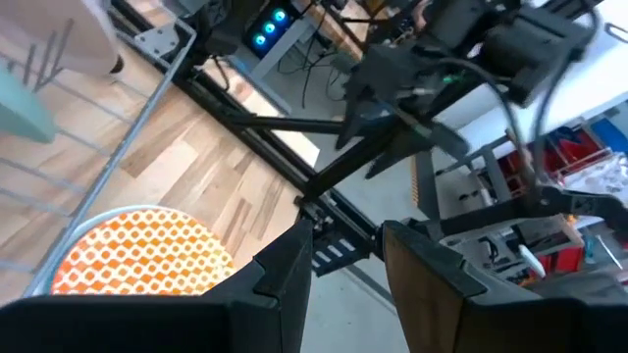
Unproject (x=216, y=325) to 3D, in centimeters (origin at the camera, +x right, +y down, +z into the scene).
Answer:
(-1.1, 1.6, 3.5)

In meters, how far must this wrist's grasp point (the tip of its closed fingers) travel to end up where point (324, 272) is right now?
0.778

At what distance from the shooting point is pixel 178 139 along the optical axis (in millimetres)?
546

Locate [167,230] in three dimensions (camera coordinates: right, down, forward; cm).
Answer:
(-20.2, 6.9, 42.5)

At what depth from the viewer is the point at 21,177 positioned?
0.362 meters

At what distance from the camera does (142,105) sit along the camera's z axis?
52.9 cm

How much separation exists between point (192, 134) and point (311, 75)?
95.31 inches

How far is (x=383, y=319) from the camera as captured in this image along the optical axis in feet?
6.246

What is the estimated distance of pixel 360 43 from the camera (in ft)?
6.507

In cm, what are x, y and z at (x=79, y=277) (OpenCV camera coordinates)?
(-25.1, 10.4, 33.2)

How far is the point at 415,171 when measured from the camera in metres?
3.625

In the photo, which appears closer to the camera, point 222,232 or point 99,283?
point 99,283

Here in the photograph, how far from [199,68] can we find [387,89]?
0.452 meters

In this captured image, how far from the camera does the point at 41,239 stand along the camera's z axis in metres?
0.348

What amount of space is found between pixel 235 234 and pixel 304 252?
1.557 feet

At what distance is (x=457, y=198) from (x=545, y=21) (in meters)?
4.285

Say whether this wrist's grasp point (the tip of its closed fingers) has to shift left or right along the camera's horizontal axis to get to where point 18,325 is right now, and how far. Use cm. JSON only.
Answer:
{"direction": "left", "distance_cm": 4.3}

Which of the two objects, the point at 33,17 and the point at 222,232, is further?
the point at 222,232

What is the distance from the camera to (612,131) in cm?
325.4

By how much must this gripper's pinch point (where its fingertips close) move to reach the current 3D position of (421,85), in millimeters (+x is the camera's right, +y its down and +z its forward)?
(91, -110, 198)

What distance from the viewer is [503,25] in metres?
0.281

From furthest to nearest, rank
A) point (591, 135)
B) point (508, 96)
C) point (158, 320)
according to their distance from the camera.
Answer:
point (591, 135)
point (508, 96)
point (158, 320)

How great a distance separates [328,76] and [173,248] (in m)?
2.818

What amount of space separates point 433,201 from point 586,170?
1605mm

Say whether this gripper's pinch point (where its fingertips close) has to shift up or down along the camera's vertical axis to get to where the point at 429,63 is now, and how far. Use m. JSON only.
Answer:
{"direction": "up", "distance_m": 0.129}

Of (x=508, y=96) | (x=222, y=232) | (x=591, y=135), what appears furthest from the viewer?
(x=591, y=135)
